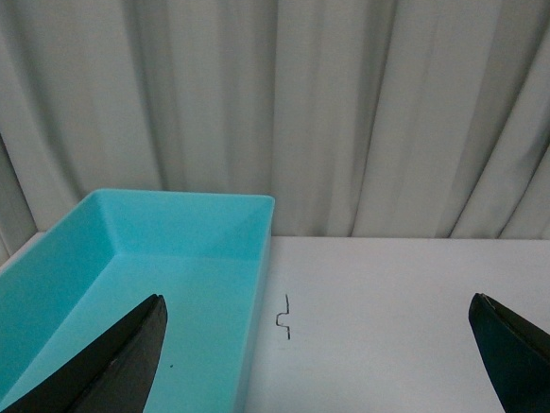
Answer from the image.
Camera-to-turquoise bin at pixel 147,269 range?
514 mm
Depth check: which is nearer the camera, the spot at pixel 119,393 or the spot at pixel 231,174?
The spot at pixel 119,393
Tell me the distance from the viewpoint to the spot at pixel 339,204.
555 mm
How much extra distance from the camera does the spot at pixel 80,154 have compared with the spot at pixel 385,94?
69 mm
